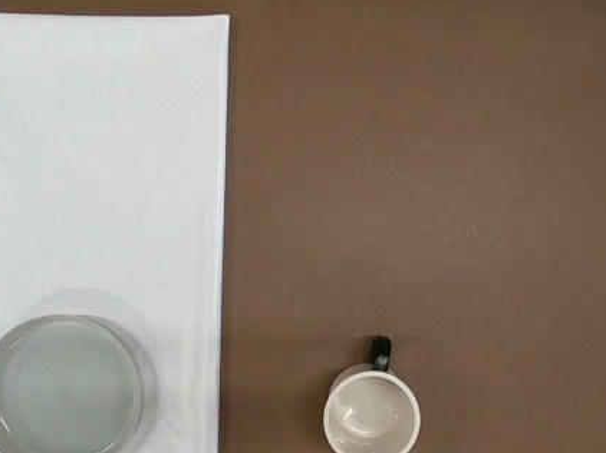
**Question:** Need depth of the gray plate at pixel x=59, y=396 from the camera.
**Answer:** about 63.9 cm

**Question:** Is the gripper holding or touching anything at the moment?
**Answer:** Nothing that can be seen

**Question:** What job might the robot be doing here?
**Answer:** Possibly setting or clearing a table

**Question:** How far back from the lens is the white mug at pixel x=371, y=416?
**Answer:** about 60.8 cm

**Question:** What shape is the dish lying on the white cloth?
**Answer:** It looks round, though part of it is cut off by the edge of the photo.

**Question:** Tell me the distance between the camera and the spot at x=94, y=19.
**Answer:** about 67.3 cm

